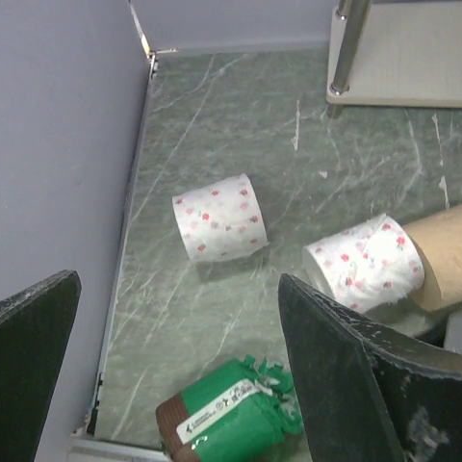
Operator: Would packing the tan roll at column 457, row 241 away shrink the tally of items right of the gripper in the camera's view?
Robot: yes
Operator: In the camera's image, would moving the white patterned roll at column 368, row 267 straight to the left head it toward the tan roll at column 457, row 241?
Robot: no
